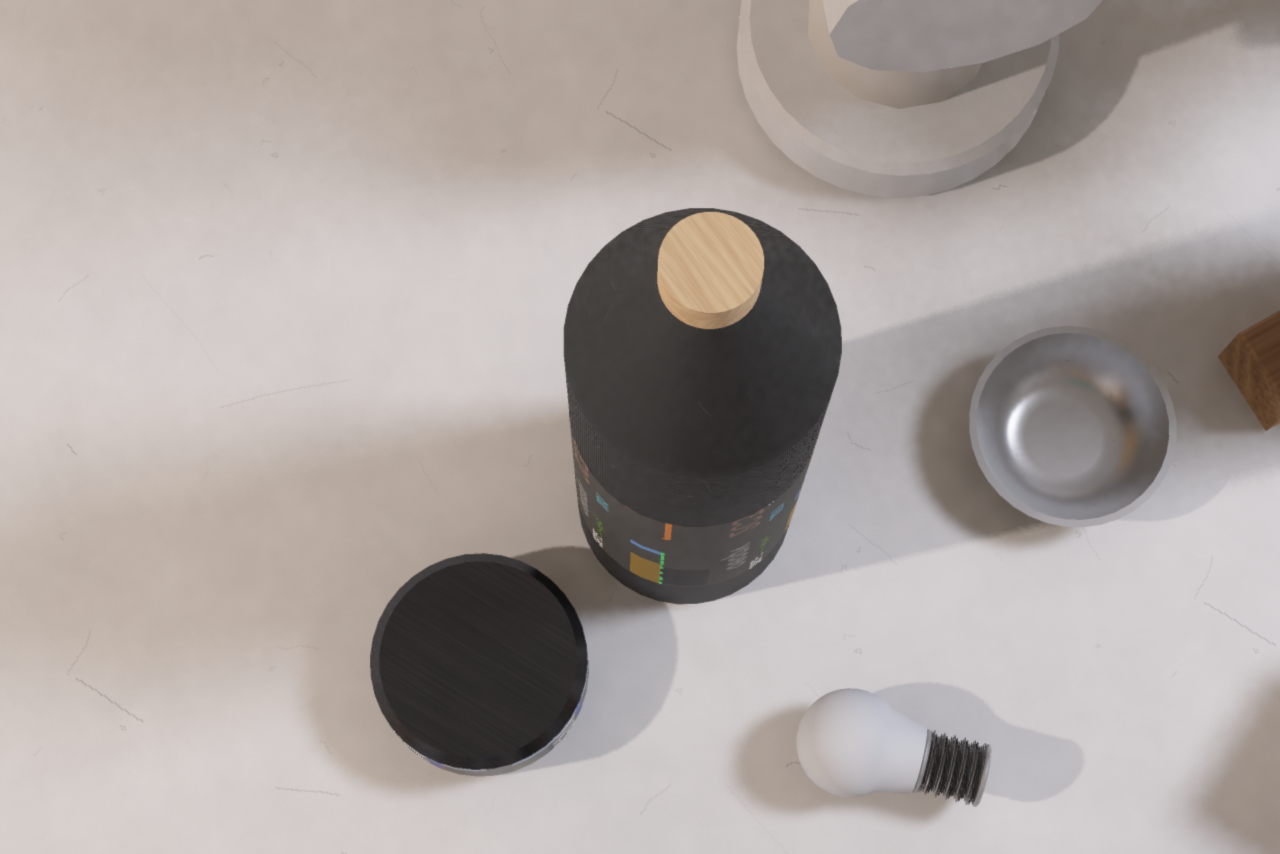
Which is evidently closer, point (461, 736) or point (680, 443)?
point (680, 443)

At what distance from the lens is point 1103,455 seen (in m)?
0.968

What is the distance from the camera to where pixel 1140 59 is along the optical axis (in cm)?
101.5

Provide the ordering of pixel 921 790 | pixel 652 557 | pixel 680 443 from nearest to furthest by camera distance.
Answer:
pixel 680 443, pixel 652 557, pixel 921 790

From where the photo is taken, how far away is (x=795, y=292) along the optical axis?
71.3 centimetres

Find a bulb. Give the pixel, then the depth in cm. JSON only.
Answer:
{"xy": [885, 751], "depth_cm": 90.4}

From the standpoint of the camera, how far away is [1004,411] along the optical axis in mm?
969

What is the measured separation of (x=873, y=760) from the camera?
35.50 inches

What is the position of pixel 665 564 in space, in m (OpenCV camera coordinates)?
(0.009, 0.051, 0.877)

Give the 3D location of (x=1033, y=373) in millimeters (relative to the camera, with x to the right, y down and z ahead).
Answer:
(162, -22, 971)

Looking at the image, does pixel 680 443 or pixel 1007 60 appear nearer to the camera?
pixel 680 443

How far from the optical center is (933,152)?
96.7 centimetres

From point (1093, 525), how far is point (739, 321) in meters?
0.310

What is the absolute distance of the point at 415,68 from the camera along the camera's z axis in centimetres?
101.2

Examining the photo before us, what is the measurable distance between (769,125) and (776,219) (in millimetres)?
40

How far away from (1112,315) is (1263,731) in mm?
182

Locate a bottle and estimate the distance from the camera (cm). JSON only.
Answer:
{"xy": [696, 398], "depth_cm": 70.4}

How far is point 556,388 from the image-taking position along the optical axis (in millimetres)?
978

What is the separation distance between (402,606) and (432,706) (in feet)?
0.135
